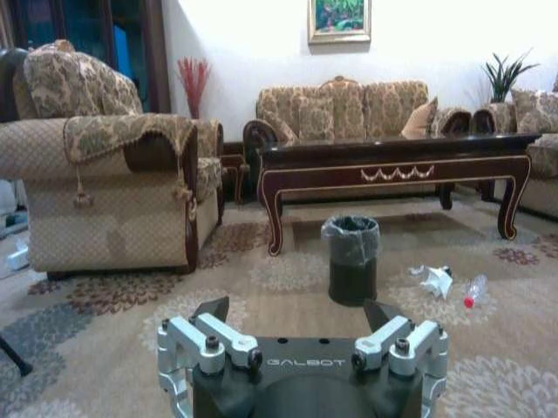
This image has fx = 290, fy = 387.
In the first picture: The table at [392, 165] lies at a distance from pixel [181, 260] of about 4.2 ft.
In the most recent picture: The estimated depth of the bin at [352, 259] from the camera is 3.9 ft.
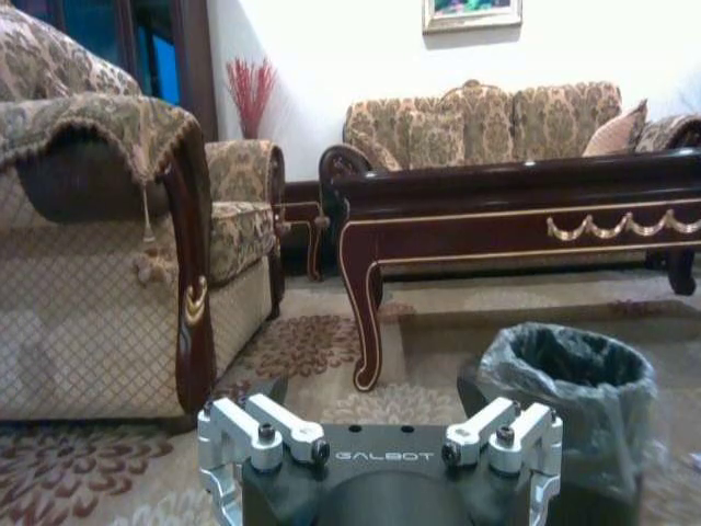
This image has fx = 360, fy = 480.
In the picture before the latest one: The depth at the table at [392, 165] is 5.6 ft.
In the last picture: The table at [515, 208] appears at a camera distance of 3.3 ft.
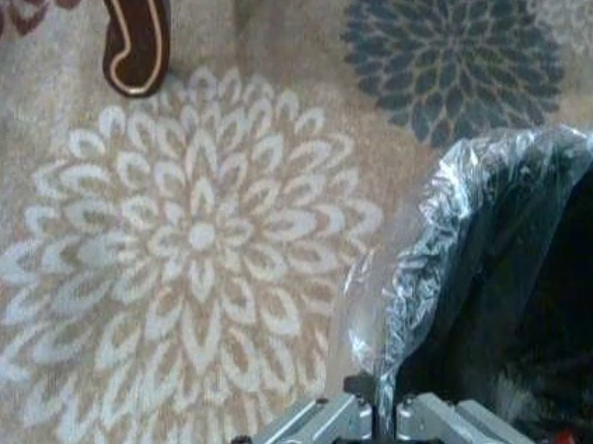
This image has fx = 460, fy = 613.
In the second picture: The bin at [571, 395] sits 1.6 ft from the camera.
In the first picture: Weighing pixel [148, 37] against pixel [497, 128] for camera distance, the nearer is pixel [497, 128].
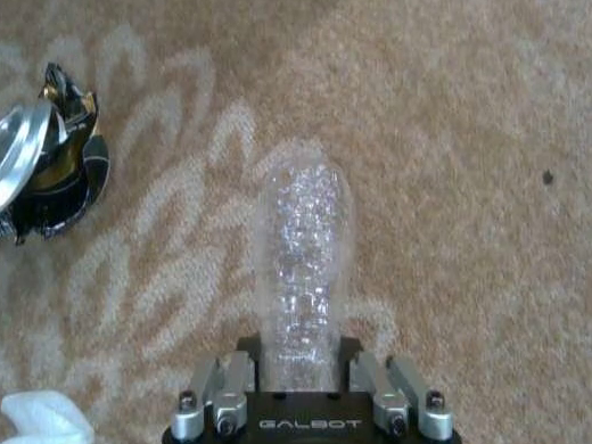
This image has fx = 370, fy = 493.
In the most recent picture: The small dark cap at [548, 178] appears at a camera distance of 0.8 ft.
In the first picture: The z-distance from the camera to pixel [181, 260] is 5.1 ft.
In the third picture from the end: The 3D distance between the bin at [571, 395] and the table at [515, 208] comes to 1.9 ft.
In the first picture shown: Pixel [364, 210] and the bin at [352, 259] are 4.5 ft apart.
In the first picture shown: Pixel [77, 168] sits 4.5 ft from the camera.
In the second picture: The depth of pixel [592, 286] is 6.1 ft.
